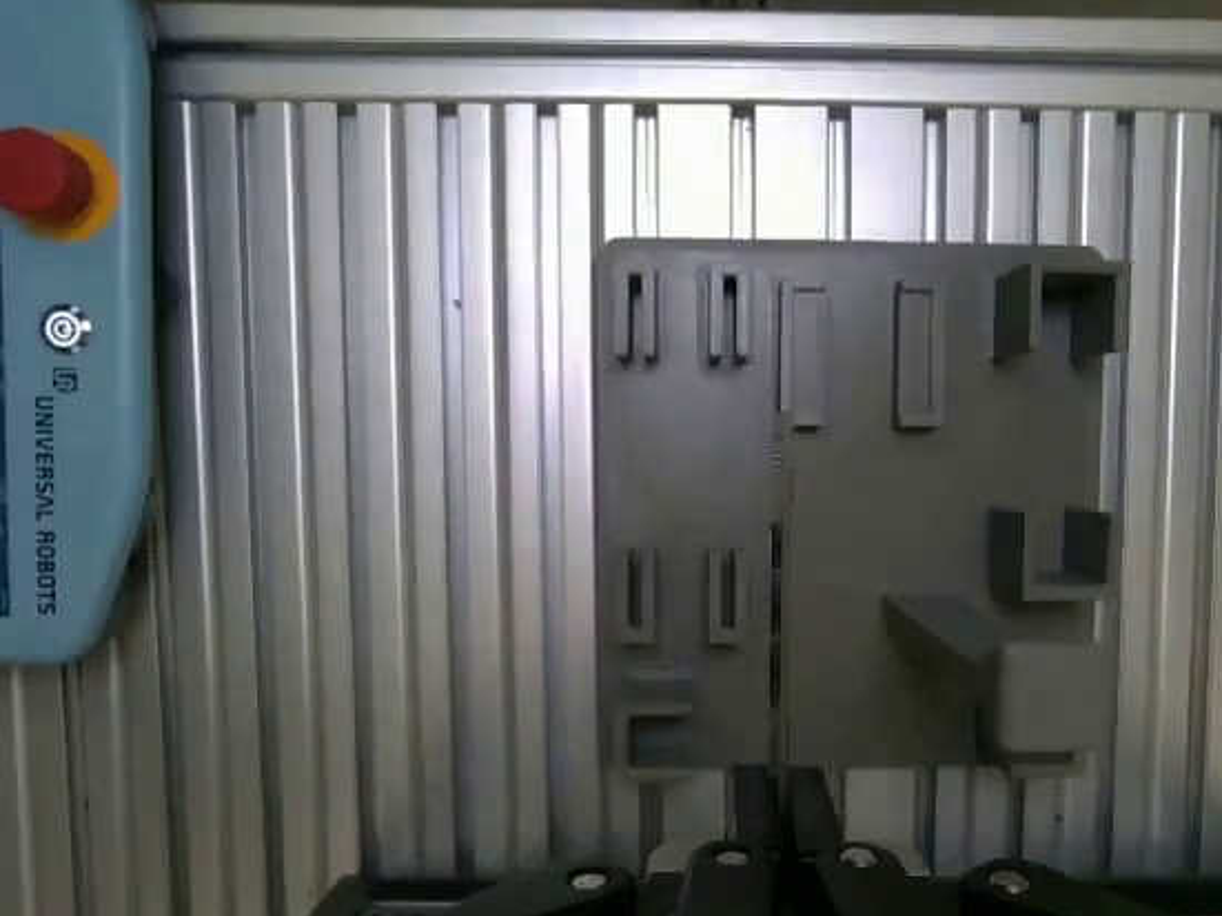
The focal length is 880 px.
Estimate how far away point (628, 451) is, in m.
0.354
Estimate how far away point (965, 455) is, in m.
0.358
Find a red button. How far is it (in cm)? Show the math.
Position in the image: (47, 180)
Edges: (46, 134), (46, 222)
Span in the image = 222 - 134 = 88 px
Physical span ~ 2.9 cm
Depth = focal length * physical span / span in the image = 880 * 2.9 / 88 = 29.0 cm
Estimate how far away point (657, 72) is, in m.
0.352
